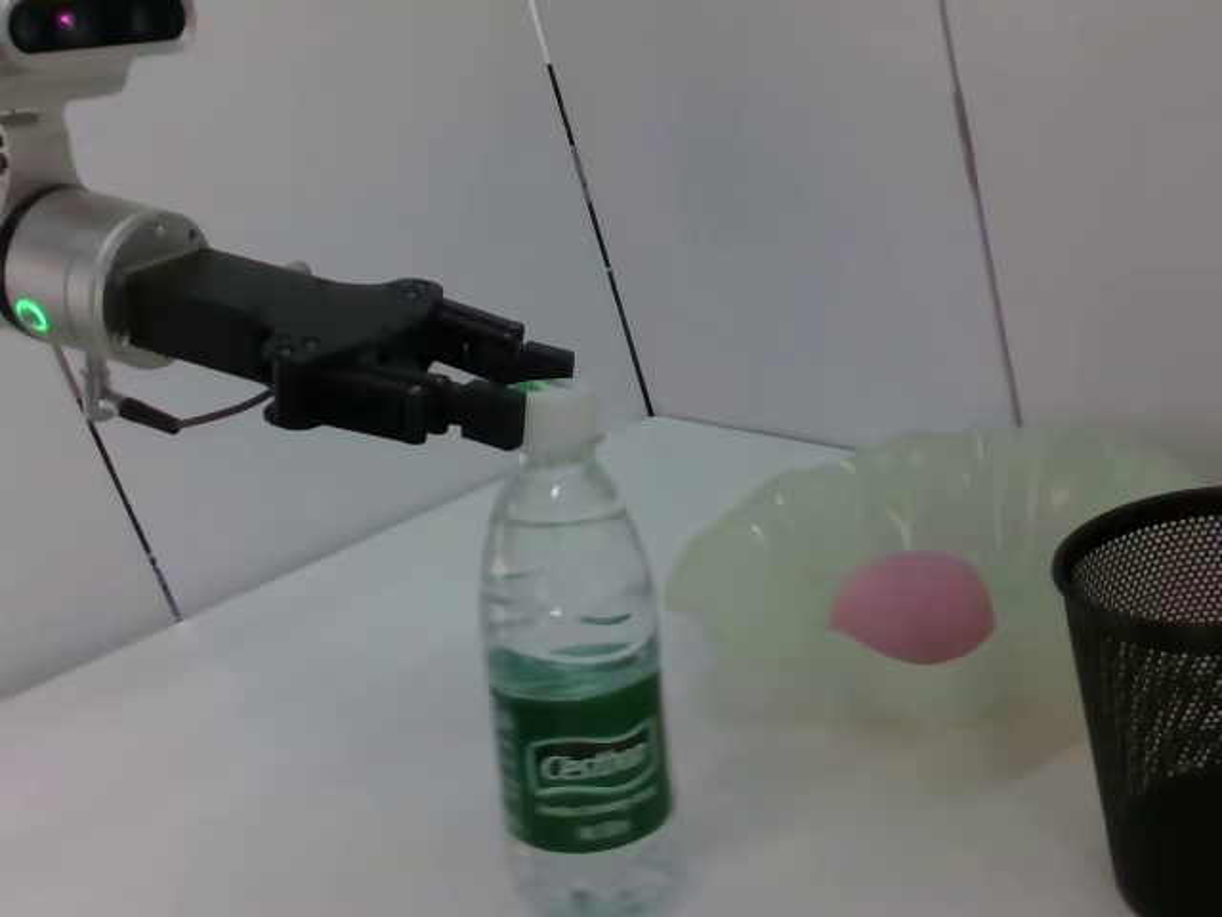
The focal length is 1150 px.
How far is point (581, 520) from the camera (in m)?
0.356
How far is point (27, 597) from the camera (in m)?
0.800
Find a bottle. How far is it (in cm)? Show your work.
Location: (569, 606)
Edges: (487, 657), (657, 642)
Span in pixels = √((657 − 487)² + (657 − 642)²) = 171 px
True span ≈ 5.4 cm
Depth = focal length × true span ÷ span in pixels = 1150 × 5.4 ÷ 171 = 36.3 cm
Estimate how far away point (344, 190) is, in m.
0.845
